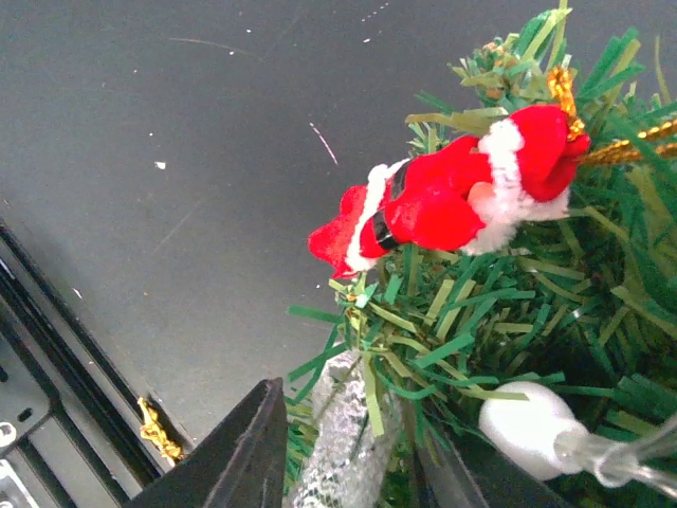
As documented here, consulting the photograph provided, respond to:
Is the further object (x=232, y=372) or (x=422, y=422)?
(x=232, y=372)

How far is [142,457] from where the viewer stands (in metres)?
0.287

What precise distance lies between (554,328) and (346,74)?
0.313 meters

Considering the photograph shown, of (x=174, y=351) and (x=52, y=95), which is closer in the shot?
(x=174, y=351)

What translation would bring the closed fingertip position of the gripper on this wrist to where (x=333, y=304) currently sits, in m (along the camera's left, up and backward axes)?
(0.003, -0.003, -0.211)

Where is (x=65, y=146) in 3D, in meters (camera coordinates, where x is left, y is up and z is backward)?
(0.216, 0.087, -0.329)

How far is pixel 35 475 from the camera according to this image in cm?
27.9

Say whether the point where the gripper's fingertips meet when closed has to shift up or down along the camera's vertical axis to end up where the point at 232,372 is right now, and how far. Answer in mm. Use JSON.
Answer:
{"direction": "down", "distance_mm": 50}

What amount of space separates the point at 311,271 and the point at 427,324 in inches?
9.36

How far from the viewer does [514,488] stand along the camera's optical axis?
0.052 m

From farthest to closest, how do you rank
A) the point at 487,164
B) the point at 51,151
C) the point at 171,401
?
the point at 51,151 > the point at 171,401 > the point at 487,164

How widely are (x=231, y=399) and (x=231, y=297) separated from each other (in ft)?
0.236

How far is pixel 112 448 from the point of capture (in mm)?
284

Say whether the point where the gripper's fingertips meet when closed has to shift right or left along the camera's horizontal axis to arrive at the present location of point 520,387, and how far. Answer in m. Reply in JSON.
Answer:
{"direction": "right", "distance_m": 0.028}

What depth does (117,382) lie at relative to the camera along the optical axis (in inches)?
11.64

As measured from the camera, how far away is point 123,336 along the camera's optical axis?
0.986 feet

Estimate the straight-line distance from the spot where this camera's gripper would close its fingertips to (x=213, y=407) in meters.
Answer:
0.227

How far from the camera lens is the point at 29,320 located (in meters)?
0.301

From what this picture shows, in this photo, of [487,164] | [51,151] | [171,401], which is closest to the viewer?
[487,164]

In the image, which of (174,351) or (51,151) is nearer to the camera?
(174,351)

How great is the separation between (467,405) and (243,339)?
246 millimetres

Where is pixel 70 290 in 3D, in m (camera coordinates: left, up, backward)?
(0.197, -0.026, -0.307)

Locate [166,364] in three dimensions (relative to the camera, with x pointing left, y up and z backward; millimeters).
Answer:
(121, -79, -297)

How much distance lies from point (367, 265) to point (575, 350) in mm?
44

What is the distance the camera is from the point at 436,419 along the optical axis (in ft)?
0.240

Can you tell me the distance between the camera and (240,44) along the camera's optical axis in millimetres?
349

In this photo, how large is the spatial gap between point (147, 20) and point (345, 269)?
1.246ft
